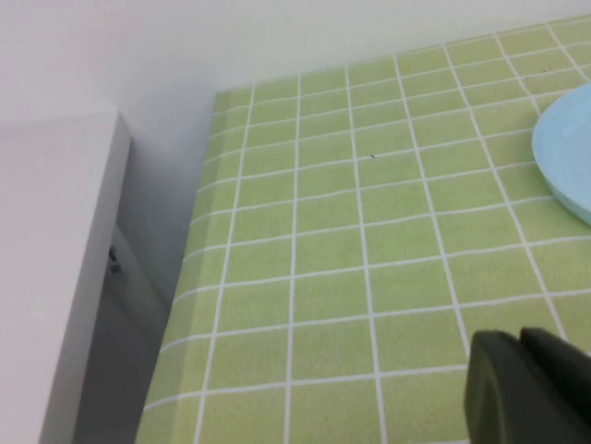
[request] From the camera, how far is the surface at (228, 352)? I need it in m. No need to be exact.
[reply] about 0.36 meters
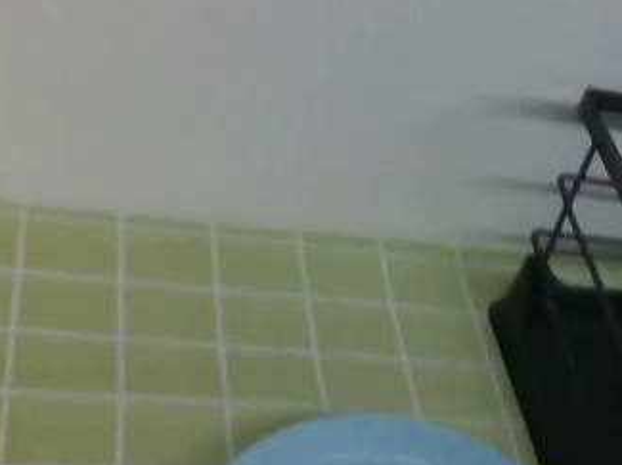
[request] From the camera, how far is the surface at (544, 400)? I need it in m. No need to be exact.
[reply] about 0.56 meters
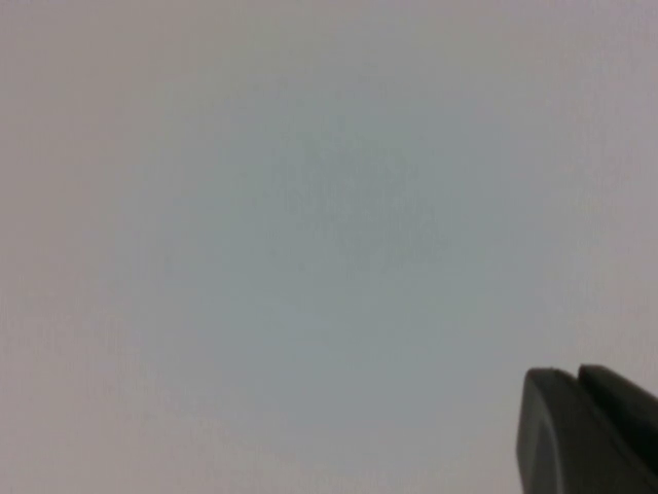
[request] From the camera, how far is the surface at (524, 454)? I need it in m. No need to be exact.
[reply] about 0.11 meters
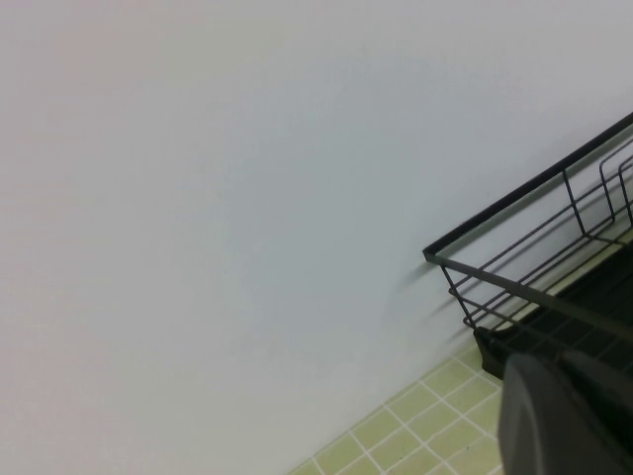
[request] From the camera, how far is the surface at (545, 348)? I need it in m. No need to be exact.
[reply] about 0.62 meters
